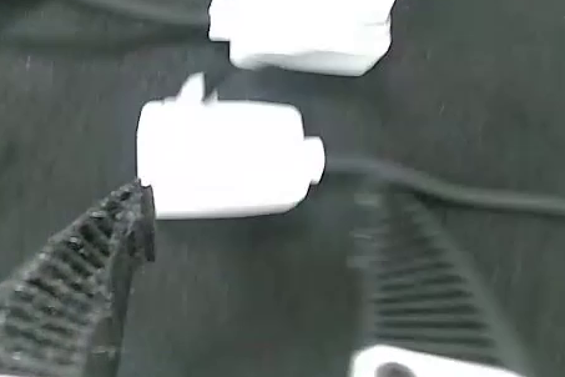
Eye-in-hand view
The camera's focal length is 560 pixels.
Q: Figure out the length of the white connector at [216, 159]. Roughly is fine.
A: The longest side of the white connector at [216, 159] is approximately 6 cm.
Q: How wide do my fingers need to spread to hold the white connector at [216, 159]? Roughly is fine.
A: To fit around the white connector at [216, 159], the fingers should spread 3 cm.
Q: So how far away from us is the white connector at [216, 159] in this picture? Roughly is fine.
A: From where the picture was taken, the white connector at [216, 159] is about 16 cm away.
